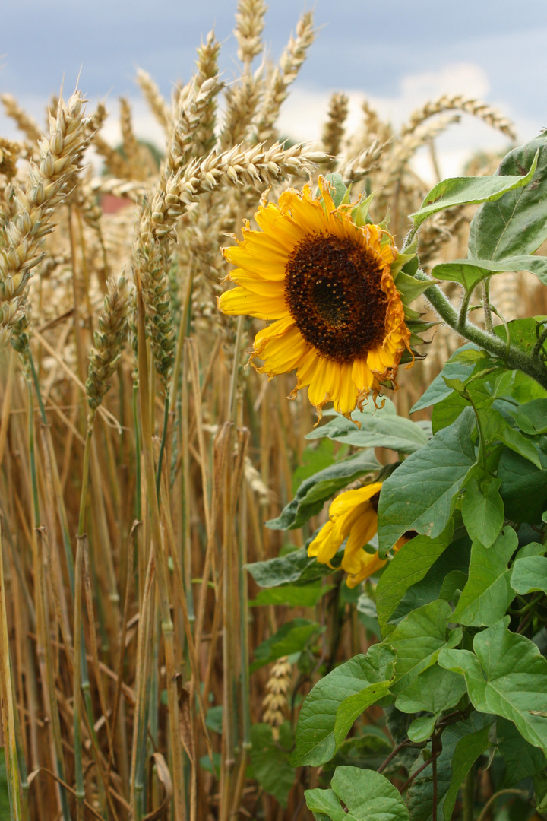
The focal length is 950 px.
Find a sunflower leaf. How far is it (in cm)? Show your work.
Location: (425, 485)
Endpoints: (380, 556), (473, 413)
Apparent size = sqrt((473 - 380)^2 + (556 - 413)^2) = 171 px
True size ≈ 9.9 cm
Depth = focal length * true size / apparent size = 950 * 9.9 / 171 = 55.0 cm
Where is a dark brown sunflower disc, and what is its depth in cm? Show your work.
Location: (336, 296)
Endpoints: (313, 236), (358, 356)
Apparent size = sqrt((358 - 313)^2 + (356 - 236)^2) = 128 px
True size ≈ 7.6 cm
Depth = focal length * true size / apparent size = 950 * 7.6 / 128 = 56.4 cm
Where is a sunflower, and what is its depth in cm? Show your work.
Location: (320, 297)
Endpoints: (279, 197), (362, 407)
Apparent size = sqrt((362 - 279)^2 + (407 - 197)^2) = 226 px
True size ≈ 13.5 cm
Depth = focal length * true size / apparent size = 950 * 13.5 / 226 = 56.7 cm
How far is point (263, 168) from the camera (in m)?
0.583
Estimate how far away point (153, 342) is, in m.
0.639
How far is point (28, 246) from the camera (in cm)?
57.5
